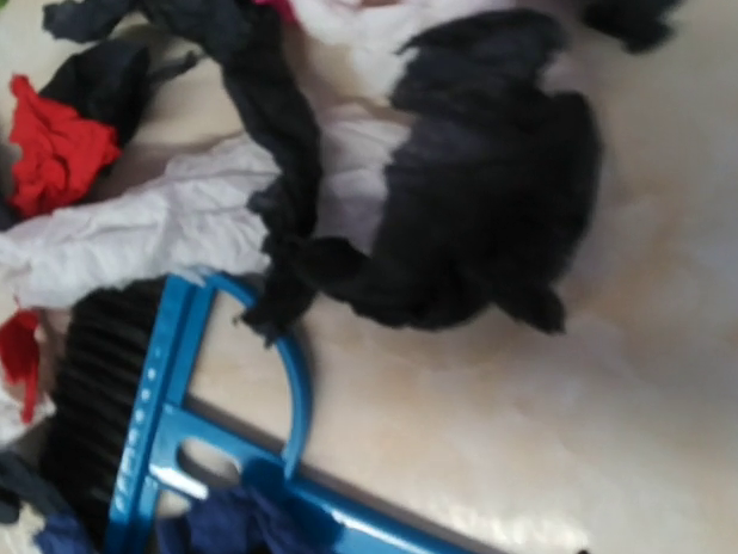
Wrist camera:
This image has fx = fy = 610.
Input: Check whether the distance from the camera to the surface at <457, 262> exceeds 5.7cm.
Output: Yes
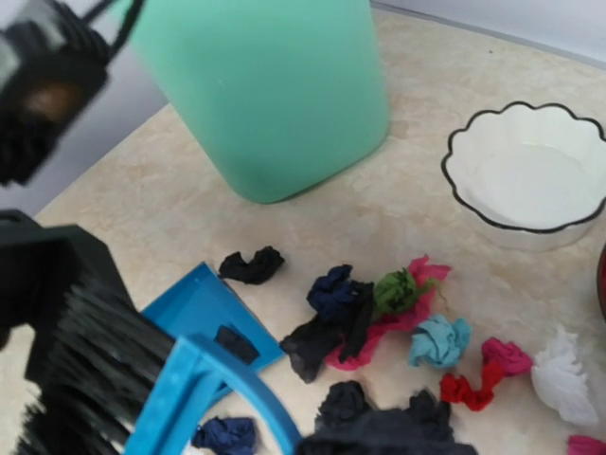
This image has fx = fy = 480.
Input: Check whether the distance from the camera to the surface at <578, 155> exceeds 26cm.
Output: Yes
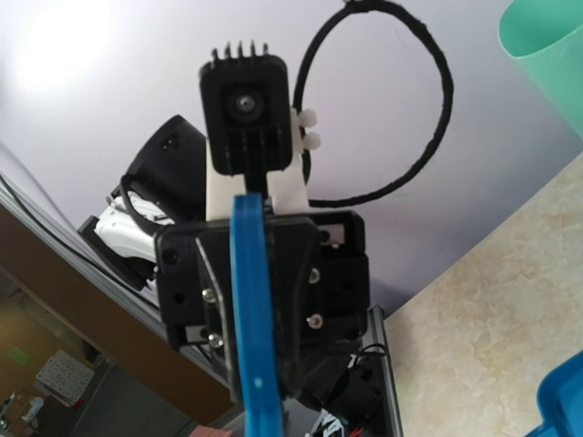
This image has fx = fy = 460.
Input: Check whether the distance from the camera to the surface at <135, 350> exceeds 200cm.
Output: No
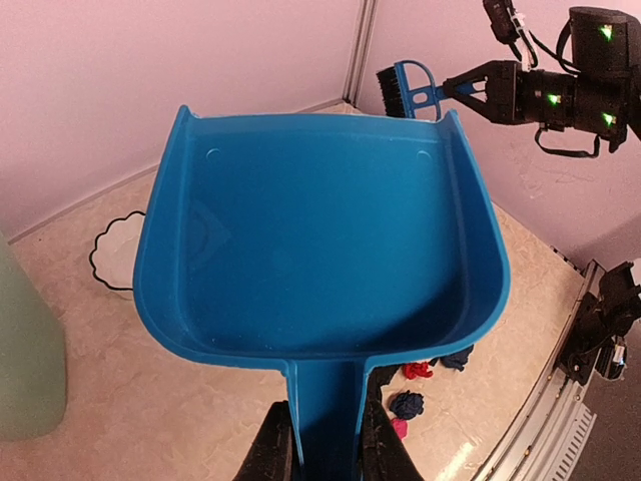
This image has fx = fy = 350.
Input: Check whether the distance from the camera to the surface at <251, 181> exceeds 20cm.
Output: No
